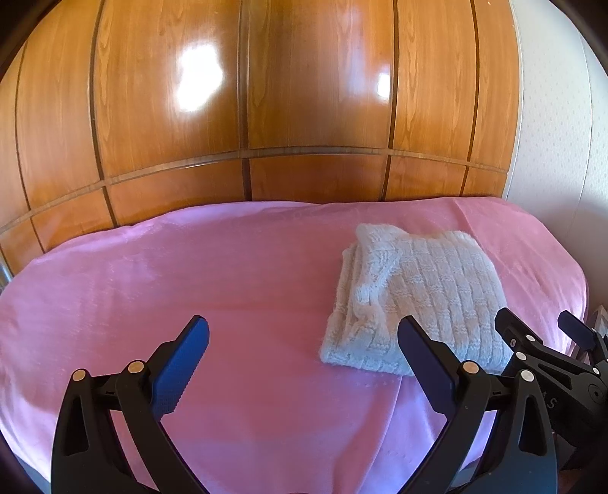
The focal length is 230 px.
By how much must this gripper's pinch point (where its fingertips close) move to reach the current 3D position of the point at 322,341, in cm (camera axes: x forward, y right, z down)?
(12.0, 1.9, 6.4)

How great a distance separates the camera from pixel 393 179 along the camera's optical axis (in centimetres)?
63.1

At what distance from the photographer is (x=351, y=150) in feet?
1.802

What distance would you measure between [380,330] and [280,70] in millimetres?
524

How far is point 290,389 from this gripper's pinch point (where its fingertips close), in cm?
12.1

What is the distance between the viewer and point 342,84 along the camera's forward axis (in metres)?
0.444

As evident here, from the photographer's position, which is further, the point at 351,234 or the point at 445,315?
the point at 351,234

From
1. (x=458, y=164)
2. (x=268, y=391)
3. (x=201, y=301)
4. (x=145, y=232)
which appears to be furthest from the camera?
(x=458, y=164)

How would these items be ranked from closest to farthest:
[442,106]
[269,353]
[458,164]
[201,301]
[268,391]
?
[268,391]
[269,353]
[201,301]
[442,106]
[458,164]

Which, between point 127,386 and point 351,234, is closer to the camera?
point 127,386

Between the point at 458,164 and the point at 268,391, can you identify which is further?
the point at 458,164

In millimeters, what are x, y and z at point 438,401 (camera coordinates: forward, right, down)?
(60, 47, 52)

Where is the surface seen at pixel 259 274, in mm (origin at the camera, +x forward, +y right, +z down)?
(342, -68, 32)

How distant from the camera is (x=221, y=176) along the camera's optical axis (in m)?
0.500

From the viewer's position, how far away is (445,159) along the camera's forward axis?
0.631m

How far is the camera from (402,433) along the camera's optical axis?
0.506 feet

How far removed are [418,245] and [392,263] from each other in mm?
60

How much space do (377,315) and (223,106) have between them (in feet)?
1.613

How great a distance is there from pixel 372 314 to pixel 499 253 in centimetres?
43.7

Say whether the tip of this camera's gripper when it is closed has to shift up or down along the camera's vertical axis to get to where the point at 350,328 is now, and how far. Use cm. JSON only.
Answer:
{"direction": "down", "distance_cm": 3.7}

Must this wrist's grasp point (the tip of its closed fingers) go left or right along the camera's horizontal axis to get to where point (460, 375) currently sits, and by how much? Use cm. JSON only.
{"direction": "right", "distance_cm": 5.4}

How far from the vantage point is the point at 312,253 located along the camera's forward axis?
1.281 feet

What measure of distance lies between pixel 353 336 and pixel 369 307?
37 millimetres

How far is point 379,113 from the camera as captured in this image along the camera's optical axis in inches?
19.90

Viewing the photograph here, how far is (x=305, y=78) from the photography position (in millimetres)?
418

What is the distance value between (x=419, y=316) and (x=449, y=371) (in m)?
0.170

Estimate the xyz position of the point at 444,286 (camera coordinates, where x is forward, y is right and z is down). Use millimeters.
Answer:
(241, 166, 40)
